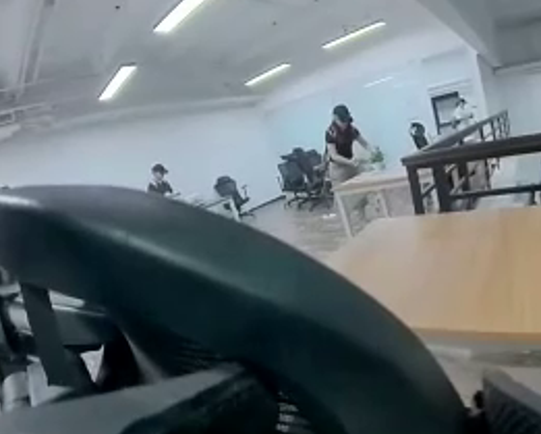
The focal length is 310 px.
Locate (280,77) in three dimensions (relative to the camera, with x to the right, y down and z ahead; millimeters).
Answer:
(108, -2902, 6380)

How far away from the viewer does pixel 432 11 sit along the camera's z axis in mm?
2282

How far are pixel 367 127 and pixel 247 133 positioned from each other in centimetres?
257.3

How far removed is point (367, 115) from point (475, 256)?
5.432 metres

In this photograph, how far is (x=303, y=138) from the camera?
6264mm

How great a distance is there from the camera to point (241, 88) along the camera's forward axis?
671.6 centimetres

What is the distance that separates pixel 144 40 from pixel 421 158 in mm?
5267

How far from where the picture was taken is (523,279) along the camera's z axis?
590mm

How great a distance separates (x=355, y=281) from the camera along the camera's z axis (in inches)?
37.67

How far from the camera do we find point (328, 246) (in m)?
3.868

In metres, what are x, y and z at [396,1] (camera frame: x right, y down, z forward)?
(2.060, -4.037, 4.739)

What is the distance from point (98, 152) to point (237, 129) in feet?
8.938

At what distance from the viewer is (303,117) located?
621.0cm

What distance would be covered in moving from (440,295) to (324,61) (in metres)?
6.169

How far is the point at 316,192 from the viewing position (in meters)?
6.055

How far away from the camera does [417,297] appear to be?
729 millimetres

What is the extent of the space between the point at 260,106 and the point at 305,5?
2.475m

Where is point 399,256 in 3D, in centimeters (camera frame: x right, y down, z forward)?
(43.7, 14.1, 101.3)
